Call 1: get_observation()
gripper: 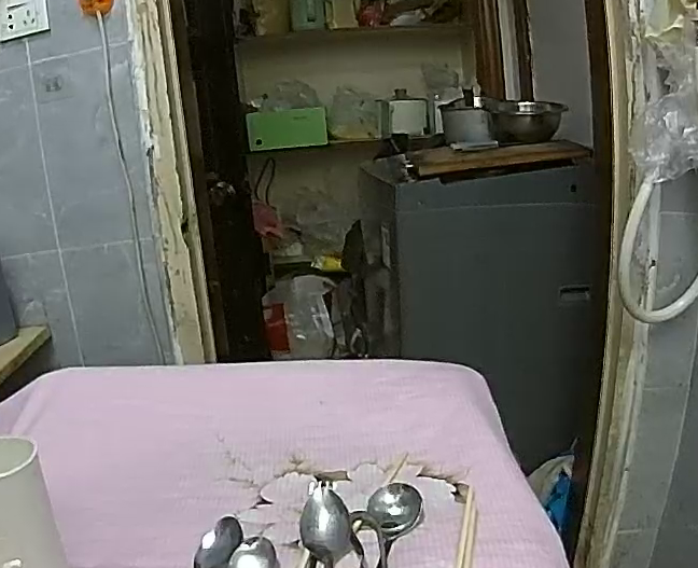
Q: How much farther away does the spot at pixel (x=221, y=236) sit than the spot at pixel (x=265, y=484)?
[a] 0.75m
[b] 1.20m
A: [b]
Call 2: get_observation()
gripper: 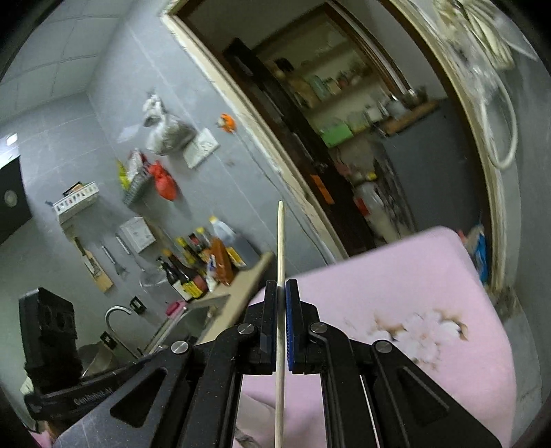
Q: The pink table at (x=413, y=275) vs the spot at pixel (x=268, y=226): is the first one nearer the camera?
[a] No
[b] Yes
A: [b]
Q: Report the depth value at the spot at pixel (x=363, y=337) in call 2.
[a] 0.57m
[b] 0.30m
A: [b]
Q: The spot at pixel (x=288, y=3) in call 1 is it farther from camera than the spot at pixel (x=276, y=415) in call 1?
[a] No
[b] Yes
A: [b]
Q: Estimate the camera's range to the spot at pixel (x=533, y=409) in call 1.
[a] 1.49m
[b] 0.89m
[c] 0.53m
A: [a]
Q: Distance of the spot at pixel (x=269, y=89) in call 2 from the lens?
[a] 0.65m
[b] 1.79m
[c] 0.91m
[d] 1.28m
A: [d]
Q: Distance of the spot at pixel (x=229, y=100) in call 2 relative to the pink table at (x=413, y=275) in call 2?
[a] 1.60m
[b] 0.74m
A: [b]
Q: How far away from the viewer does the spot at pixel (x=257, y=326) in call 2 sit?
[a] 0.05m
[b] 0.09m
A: [b]
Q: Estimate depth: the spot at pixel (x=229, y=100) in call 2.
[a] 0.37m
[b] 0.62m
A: [b]
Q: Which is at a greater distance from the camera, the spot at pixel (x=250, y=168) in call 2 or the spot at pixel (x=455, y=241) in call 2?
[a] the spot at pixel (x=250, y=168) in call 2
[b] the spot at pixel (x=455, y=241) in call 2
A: [a]
